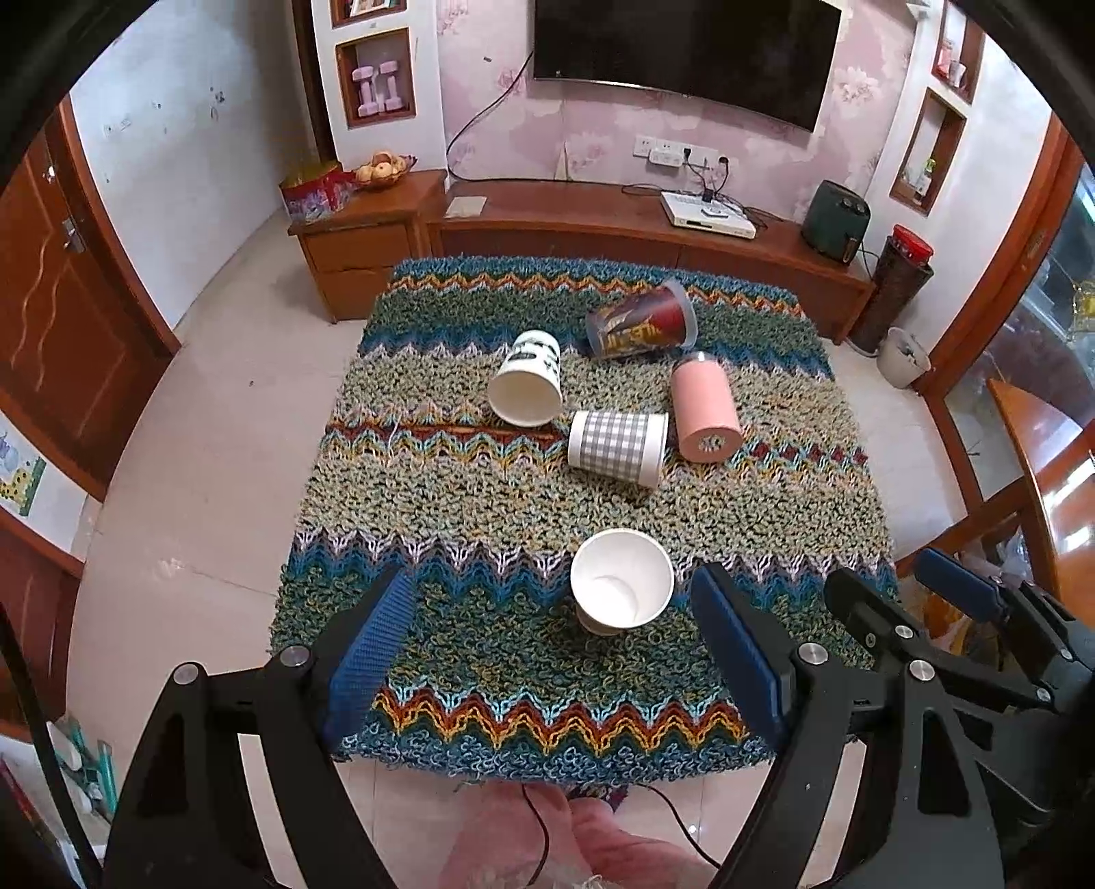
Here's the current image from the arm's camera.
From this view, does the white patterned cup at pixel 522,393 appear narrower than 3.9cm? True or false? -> False.
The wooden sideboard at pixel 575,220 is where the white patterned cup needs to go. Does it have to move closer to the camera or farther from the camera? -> Farther.
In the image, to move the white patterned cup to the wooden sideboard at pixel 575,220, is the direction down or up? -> Up.
